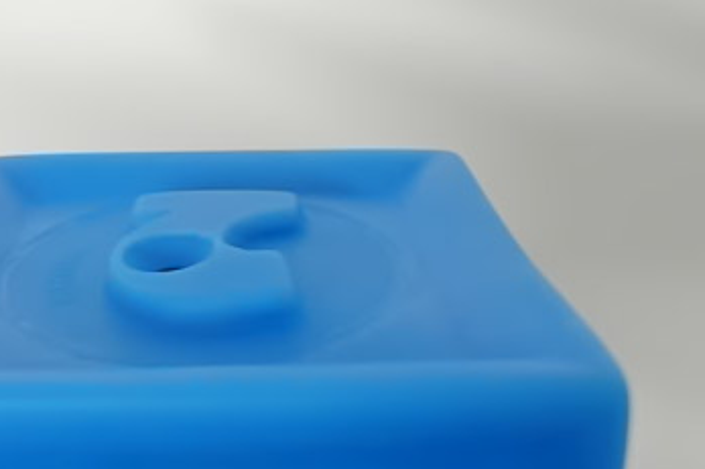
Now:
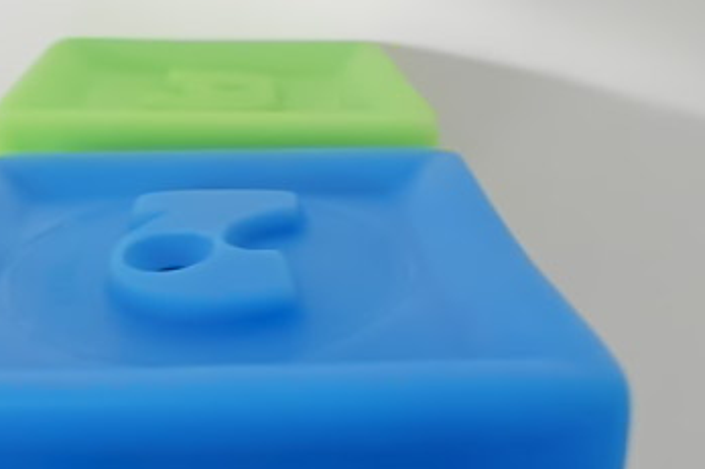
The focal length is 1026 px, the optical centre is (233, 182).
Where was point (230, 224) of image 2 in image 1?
moved
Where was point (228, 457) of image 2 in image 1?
moved
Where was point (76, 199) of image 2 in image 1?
moved
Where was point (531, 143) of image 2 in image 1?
out of view
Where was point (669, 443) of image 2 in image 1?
out of view
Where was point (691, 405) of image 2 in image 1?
out of view
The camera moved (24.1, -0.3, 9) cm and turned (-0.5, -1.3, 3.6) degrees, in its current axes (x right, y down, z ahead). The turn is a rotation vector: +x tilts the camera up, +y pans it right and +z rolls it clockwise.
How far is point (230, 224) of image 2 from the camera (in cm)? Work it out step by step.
In image 1: it moved, so can't triangulate
Depth ≈ 9.4 cm
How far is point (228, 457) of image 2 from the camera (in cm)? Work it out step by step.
In image 1: it moved, so can't triangulate
Depth ≈ 7.1 cm
